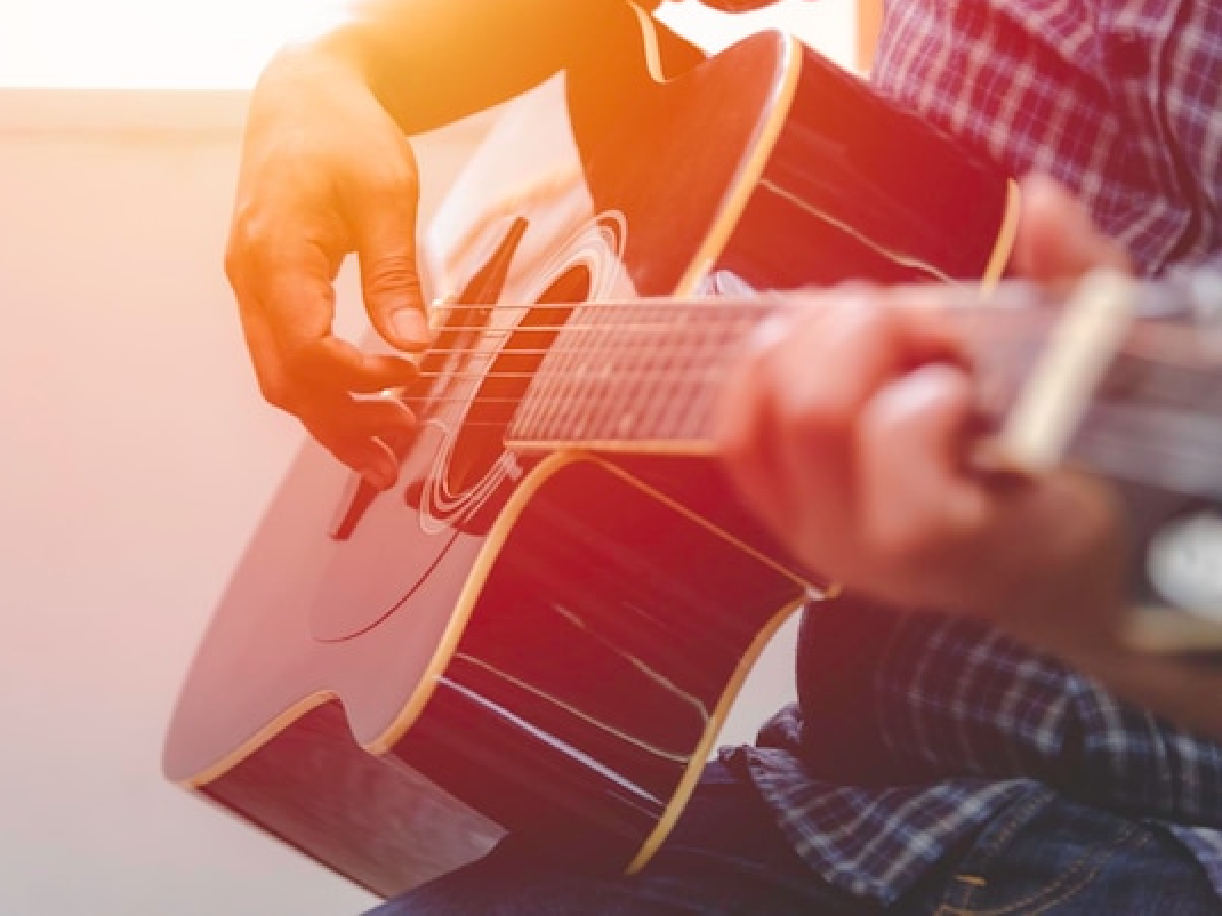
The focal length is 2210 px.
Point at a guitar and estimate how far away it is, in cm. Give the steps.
Position in the image: (569, 478)
Edge pixels: (323, 862), (823, 60)
Size in the image = √((823 - 323)² + (862 - 60)²) = 945 px
Real size ≈ 36.7 cm
Depth = focal length × real size / size in the image = 2210 × 36.7 / 945 = 85.8 cm
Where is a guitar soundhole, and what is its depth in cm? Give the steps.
Position in the image: (512, 380)
Edge pixels: (448, 489), (576, 266)
Size in the image = √((576 - 448)² + (489 - 266)²) = 257 px
Real size ≈ 10.6 cm
Depth = focal length × real size / size in the image = 2210 × 10.6 / 257 = 91.2 cm
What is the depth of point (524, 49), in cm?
109.2
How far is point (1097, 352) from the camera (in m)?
0.585
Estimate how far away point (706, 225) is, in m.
0.817
